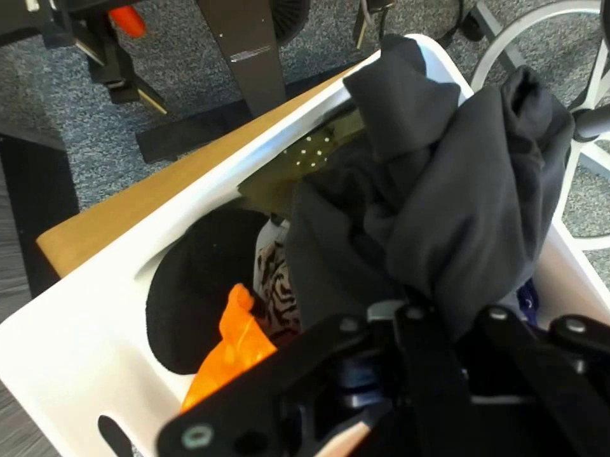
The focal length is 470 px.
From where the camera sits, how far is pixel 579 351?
0.109 metres

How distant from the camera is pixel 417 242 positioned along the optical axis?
134 mm

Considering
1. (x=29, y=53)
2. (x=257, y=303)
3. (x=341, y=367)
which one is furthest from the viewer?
(x=29, y=53)

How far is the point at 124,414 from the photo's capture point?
16.19 inches

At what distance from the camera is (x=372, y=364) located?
0.119 metres

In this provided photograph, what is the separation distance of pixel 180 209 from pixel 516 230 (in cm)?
27.7

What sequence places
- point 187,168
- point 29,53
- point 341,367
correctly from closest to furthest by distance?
point 341,367 → point 187,168 → point 29,53

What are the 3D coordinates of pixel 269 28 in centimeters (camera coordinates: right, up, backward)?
(-4.8, 27.5, -64.9)

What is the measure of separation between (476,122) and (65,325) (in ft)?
1.237

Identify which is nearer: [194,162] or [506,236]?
[506,236]

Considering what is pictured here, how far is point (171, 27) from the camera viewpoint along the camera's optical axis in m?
1.164

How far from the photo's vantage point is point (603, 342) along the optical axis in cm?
10.7

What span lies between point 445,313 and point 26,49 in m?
1.353

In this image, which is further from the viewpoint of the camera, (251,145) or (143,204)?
(143,204)

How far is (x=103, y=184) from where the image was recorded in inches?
47.26

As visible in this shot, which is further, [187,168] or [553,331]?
[187,168]

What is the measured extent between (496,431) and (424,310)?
1.83 inches

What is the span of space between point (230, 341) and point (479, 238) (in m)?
0.286

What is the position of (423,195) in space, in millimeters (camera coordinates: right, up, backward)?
(35, 10, -136)

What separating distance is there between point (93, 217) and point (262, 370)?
0.453 m

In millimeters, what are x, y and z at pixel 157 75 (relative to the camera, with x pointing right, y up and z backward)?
(-354, 371, -1168)

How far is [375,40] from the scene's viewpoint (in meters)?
1.172

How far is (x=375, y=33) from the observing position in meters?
1.171
